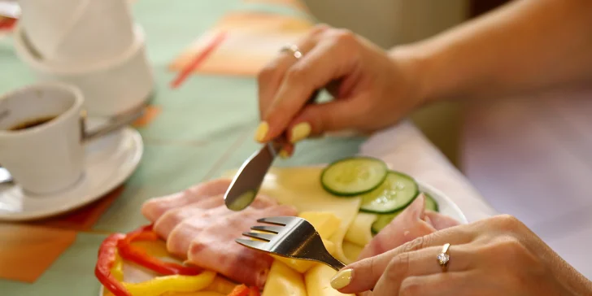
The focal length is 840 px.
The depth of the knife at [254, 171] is 0.595 m.
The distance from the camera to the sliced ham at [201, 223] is 0.559 m.
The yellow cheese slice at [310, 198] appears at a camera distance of 0.588 m.
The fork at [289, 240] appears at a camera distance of 0.520 m.
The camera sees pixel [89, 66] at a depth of 0.698 m.
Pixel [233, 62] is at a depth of 0.801 m.
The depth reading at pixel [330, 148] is 0.669 m.
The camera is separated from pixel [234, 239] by 0.546 m.
